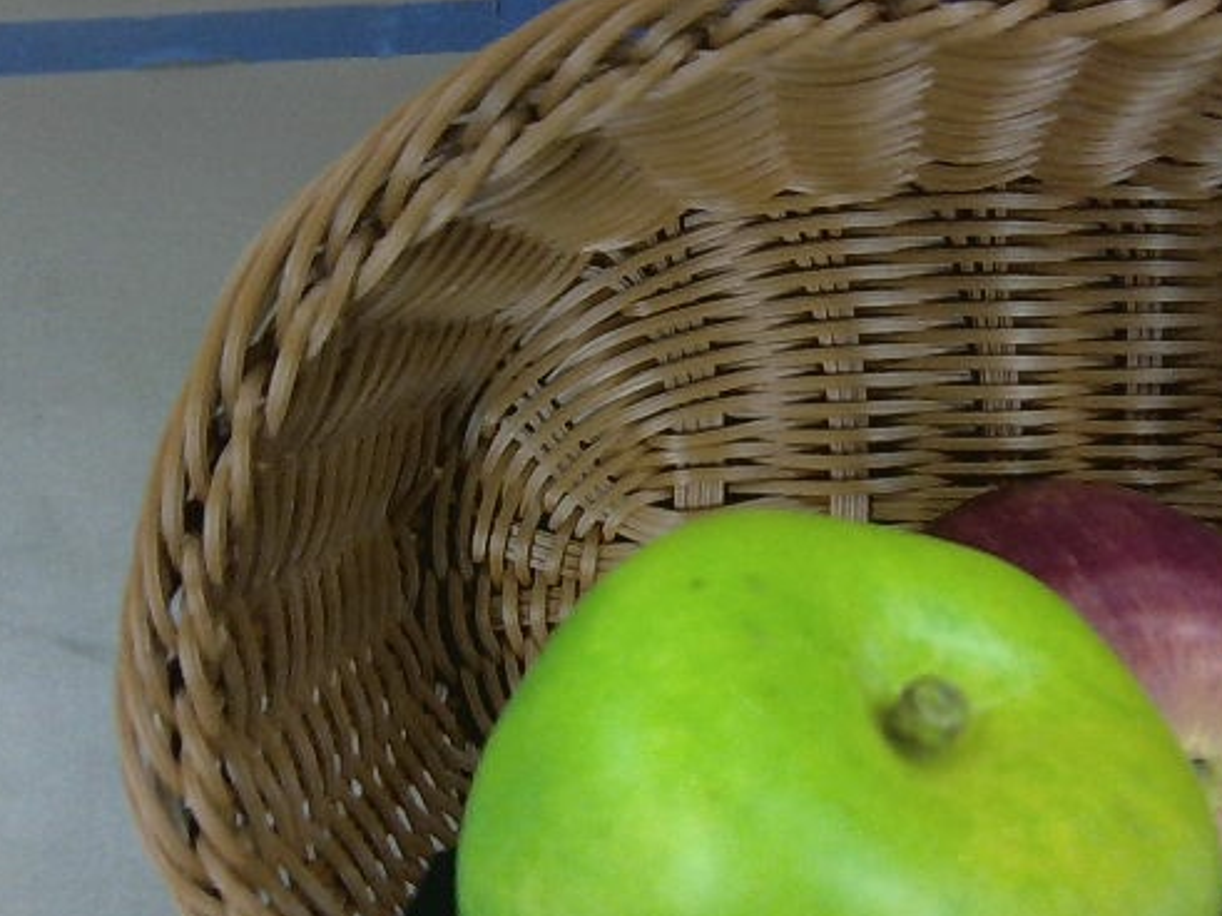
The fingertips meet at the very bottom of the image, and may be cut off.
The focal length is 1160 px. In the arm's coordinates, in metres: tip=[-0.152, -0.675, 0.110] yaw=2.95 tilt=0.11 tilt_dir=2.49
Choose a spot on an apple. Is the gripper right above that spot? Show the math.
Apple: pixel (825, 785)
Going straight down, the gripper lands at: (751, 639)
Offset right in the image ≈ -0.009 m (measured parallel to the ground, though from here the point appears right of the landing spot)
Offset up in the image ≈ 0.038 m (measured parallel to the ground, though from here the point appears below the landing spot)
Image right, in the arm's axes = (cos(yaw), sin(yaw)) = (cos(2.95), sin(2.95)) = (-0.982, 0.190)
Image up, in the arm's axes = (-sin(yaw), cos(yaw)) = (-0.190, -0.982)
Move = offset right × image right + offset up × image up = -0.009 × (-0.982, 0.190) + 0.038 × (-0.190, -0.982) = (0.002, -0.039) m
New position = tip + move = (-0.152, -0.675) + (0.002, -0.039) = (-0.150, -0.714) m
Length of the move = √(0.002² + (-0.039)²) = 0.039 m
Lined up (within 0.02 m)? 0.039 ≥ 0.02, so no
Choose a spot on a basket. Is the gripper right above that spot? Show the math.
Basket: pixel (874, 230)
Going straight down, the gripper lands at: (751, 639)
Offset right in the image ≈ 0.027 m
Offset up in the image ≈ 0.090 m
Image right, in the arm's axes = (cos(yaw), sin(yaw)) = (cos(2.95), sin(2.95)) = (-0.982, 0.190)
Image up, in the arm's axes = (-sin(yaw), cos(yaw)) = (-0.190, -0.982)
Move = offset right × image right + offset up × image up = 0.027 × (-0.982, 0.190) + 0.090 × (-0.190, -0.982) = (-0.044, -0.083) m
New position = tip + move = (-0.152, -0.675) + (-0.044, -0.083) = (-0.196, -0.758) m
Length of the move = √((-0.044)² + (-0.083)²) = 0.094 m
Lined up (within 0.02 m)? 0.094 ≥ 0.02, so no
